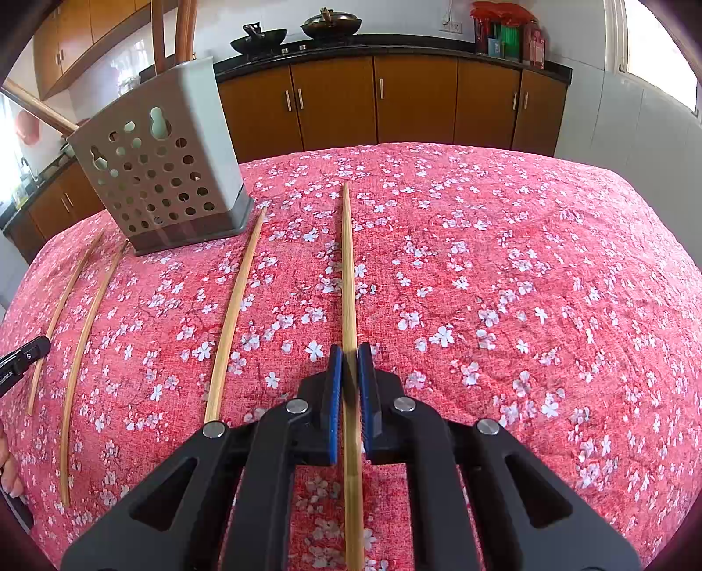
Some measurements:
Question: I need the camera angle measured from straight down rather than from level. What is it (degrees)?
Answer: 41 deg

